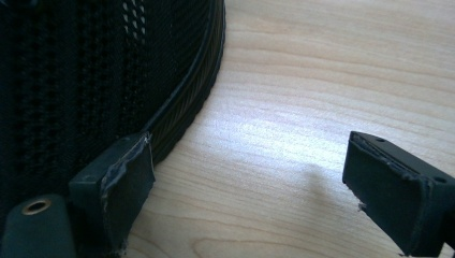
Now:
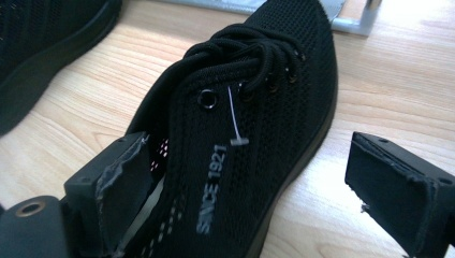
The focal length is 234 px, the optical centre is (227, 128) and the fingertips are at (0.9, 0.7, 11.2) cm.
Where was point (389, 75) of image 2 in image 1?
[288, 9]
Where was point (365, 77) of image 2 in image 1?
[261, 13]
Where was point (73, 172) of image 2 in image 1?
out of view
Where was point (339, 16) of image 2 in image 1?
out of view
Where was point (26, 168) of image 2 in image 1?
out of view
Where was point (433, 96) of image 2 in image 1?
[335, 32]
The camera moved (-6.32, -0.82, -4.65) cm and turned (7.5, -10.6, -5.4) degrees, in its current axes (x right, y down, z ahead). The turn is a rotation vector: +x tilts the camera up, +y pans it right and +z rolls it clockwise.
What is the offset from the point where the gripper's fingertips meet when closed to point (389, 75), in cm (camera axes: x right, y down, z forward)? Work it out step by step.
Match in image 1: (288, 9)
Lens distortion: small
Corrected for the turn = (288, 9) rotated by (-7.5, 10.6, 5.4) degrees = (342, 47)
Parallax in x = 342 - 389 = -47 px
Pixels from centre = 342 - 227 = 115 px
Depth = (focal length * move right - pixels from centre * move ahead) / parallax = (234 * (-6.32) - 115 * (-4.65)) / (-47) = (-1478.88 - (-534.75)) / (-47) = -944.13 / (-47) = 20.1 cm
Right of the camera: about 14.1 cm
Down from the camera: about -4.6 cm
Offset = (right, down, depth) - fingertips = (14.1, -4.6, 20.1) - (0.9, 0.7, 11.2) = (13.2, -5.3, 8.9) cm
Would closing now pinch that exact spot? no
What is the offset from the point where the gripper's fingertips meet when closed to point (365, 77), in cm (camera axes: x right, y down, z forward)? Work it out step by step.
Match in image 1: (261, 13)
Lens distortion: small
Corrected for the turn = (261, 13) rotated by (-7.5, 10.6, 5.4) degrees = (313, 50)
Parallax in x = 313 - 365 = -52 px
Pixels from centre = 313 - 227 = 86 px
Depth = (focal length * move right - pixels from centre * move ahead) / parallax = (234 * (-6.32) - 86 * (-4.65)) / (-52) = (-1478.88 - (-399.9)) / (-52) = -1078.98 / (-52) = 20.7 cm
Right of the camera = (x - centre x) * depth / focal length = (365 - 227) * 20.7 / 234 = 12.2 cm
Down from the camera = (y - centre y) * depth / focal length = (77 - 128) * 20.7 / 234 = -4.5 cm
Offset = (right, down, depth) - fingertips = (12.2, -4.5, 20.7) - (0.9, 0.7, 11.2) = (11.3, -5.2, 9.5) cm
Would closing now pinch that exact spot? no
